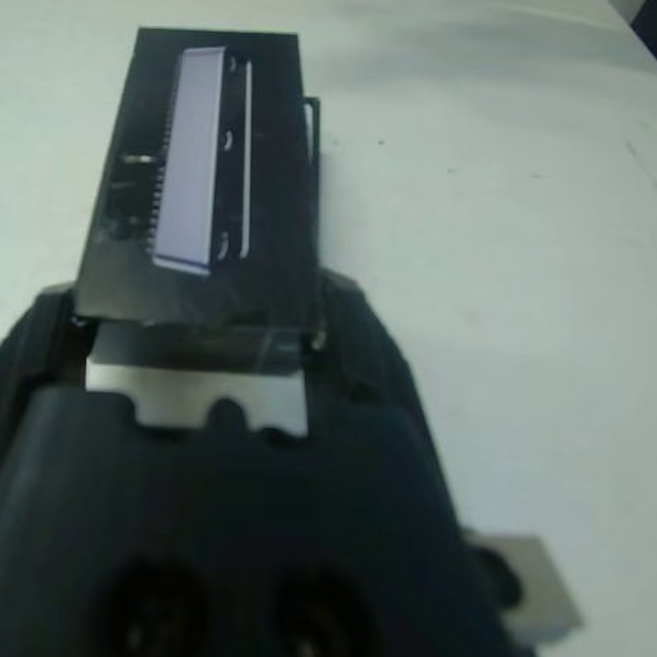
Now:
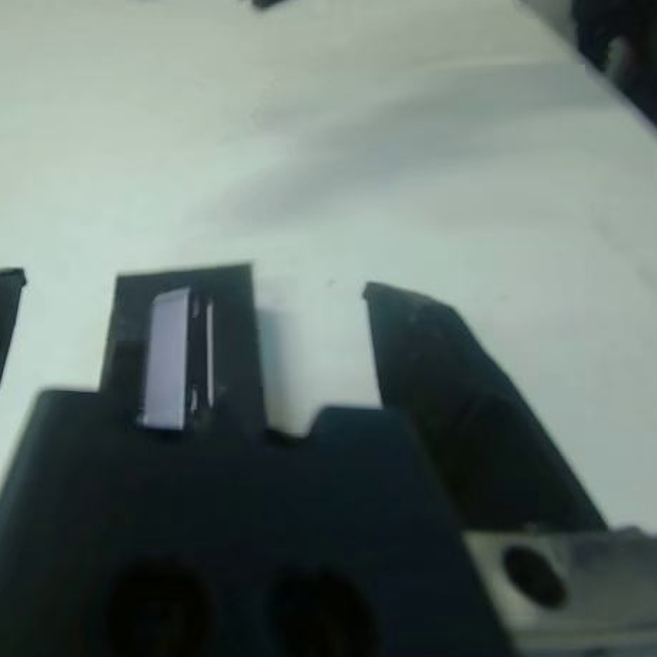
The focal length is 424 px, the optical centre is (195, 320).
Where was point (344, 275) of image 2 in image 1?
[396, 136]
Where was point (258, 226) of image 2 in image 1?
[321, 86]
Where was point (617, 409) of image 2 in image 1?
[610, 269]
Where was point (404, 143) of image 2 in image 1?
[467, 50]
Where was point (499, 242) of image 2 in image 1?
[537, 138]
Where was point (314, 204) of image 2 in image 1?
[376, 79]
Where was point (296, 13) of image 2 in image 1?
out of view
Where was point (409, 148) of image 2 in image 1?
[471, 55]
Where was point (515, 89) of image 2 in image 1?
[571, 35]
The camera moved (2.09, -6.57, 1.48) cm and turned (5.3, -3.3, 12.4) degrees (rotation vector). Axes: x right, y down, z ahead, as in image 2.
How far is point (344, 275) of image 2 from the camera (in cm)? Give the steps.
Match in image 1: (396, 136)
Lens distortion: small
Corrected for the turn = (396, 136) rotated by (-5.3, 3.3, -12.4) degrees = (378, 136)
Disparity in y = 136 − 275 = -139 px
Pixels from centre = 136 − 320 = -184 px
Depth = (focal length × move down − pixels from centre × move ahead) ÷ disparity = (424 × (-6.57) − (-184) × 1.48) ÷ (-139) = (-2785.68 − (-272.32)) ÷ (-139) = -2513.36 ÷ (-139) = 18.1 cm
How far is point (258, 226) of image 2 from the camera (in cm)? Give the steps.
Match in image 1: (321, 86)
Lens distortion: small
Corrected for the turn = (321, 86) rotated by (-5.3, 3.3, -12.4) degrees = (293, 109)
Disparity in y = 109 − 226 = -117 px
Pixels from centre = 109 − 320 = -211 px
Depth = (focal length × move down − pixels from centre × move ahead) ÷ disparity = (424 × (-6.57) − (-211) × 1.48) ÷ (-117) = (-2785.68 − (-312.28)) ÷ (-117) = -2473.4 ÷ (-117) = 21.1 cm
